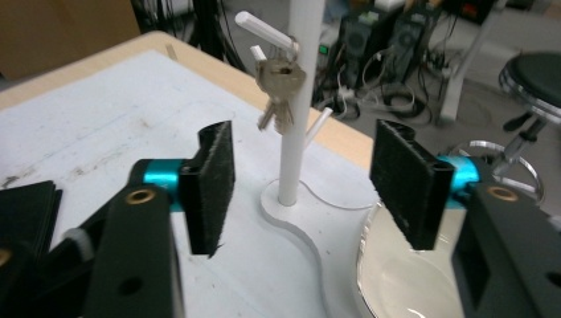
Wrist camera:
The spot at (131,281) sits 50mm from the camera.
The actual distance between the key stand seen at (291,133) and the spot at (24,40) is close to 1859mm.
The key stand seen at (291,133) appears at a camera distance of 230mm.
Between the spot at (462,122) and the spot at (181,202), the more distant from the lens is the spot at (462,122).
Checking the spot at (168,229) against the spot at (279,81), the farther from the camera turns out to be the spot at (279,81).
